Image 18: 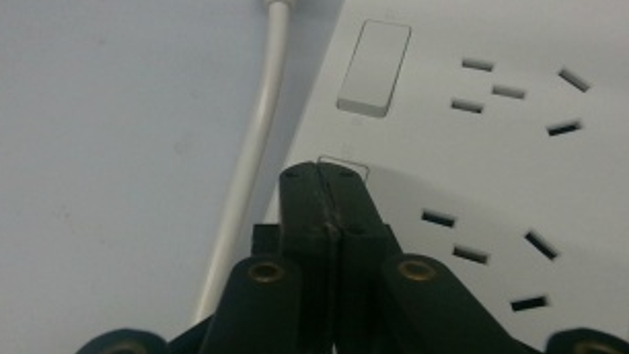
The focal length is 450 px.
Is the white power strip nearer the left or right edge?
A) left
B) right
B)
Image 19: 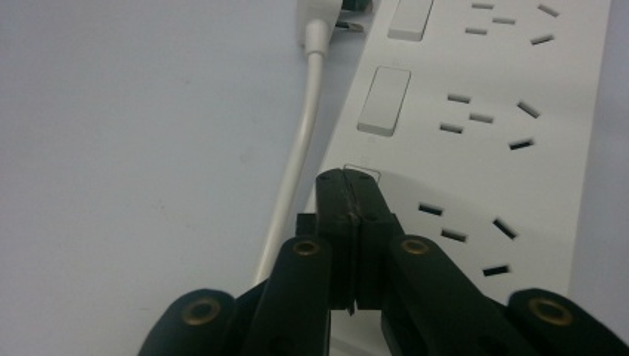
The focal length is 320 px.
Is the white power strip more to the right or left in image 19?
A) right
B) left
A)
